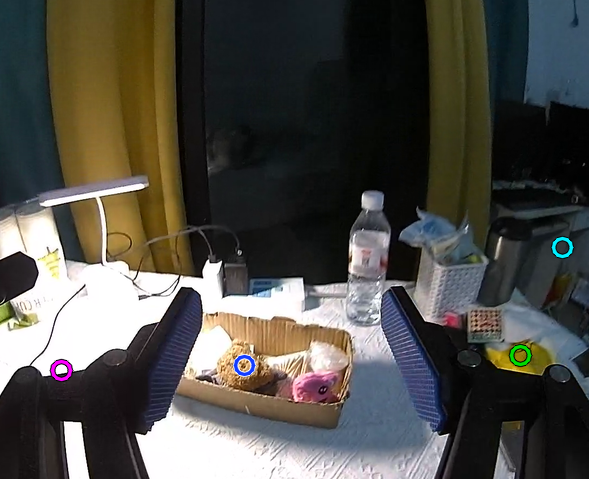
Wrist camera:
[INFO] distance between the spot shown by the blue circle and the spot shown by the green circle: 38.0 cm
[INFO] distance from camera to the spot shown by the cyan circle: 126.9 cm
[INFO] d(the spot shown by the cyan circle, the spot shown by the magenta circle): 190.9 cm
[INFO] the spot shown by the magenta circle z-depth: 40.1 cm
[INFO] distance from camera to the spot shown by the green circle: 37.7 cm
